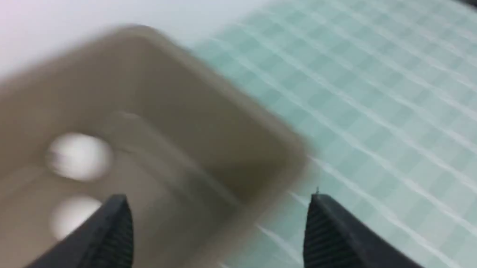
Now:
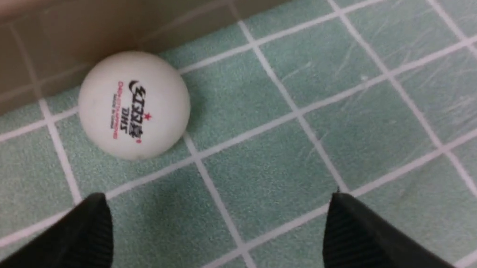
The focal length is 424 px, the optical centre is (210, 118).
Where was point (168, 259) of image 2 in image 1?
out of view
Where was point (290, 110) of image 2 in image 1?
out of view
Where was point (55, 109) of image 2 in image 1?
out of view
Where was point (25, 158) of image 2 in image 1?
out of view
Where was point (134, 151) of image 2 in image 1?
out of view
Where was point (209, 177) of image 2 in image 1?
out of view
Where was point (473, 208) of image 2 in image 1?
out of view
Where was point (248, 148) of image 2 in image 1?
out of view
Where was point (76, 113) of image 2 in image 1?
out of view
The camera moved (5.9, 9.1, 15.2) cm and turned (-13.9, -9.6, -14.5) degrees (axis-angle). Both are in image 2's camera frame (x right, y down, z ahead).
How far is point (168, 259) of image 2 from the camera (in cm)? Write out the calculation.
In image 1: out of view, so can't triangulate
Estimated depth ≈ 15.3 cm
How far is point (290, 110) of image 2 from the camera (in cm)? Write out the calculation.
In image 1: out of view, so can't triangulate
Estimated depth ≈ 18.6 cm
